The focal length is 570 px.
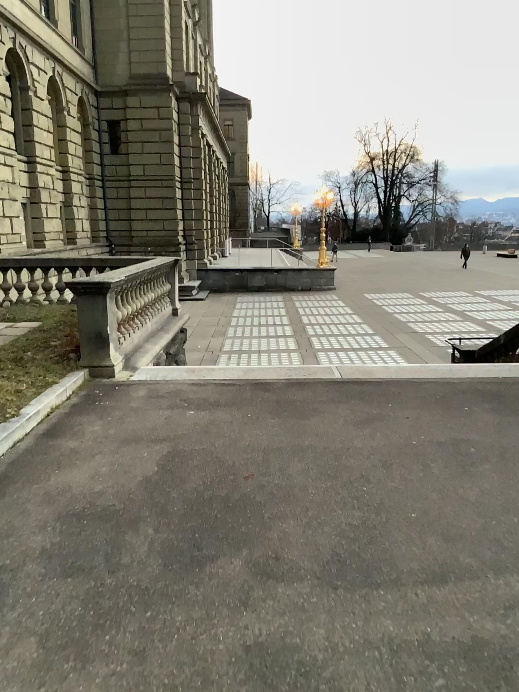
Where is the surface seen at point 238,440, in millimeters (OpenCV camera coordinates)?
(-157, 781, 4383)

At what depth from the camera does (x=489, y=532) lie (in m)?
3.04

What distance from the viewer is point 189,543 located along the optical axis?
294 centimetres

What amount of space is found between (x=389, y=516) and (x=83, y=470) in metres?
2.00

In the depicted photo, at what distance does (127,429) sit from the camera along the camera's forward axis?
458cm

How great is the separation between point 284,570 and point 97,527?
42.2 inches

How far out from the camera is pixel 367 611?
2.43 m

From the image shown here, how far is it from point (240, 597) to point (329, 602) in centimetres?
39

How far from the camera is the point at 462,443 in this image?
429cm

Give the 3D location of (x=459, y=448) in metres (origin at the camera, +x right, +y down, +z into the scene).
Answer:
(1.47, 0.80, 4.18)

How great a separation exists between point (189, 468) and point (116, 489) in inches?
20.9

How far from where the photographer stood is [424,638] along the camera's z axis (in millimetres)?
2271

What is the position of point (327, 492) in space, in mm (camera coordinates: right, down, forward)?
(422, 944, 3527)

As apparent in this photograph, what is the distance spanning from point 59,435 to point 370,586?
109 inches

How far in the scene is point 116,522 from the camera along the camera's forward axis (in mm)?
3164

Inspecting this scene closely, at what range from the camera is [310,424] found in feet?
15.6

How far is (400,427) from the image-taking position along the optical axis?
15.3 feet

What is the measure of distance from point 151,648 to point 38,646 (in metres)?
0.44
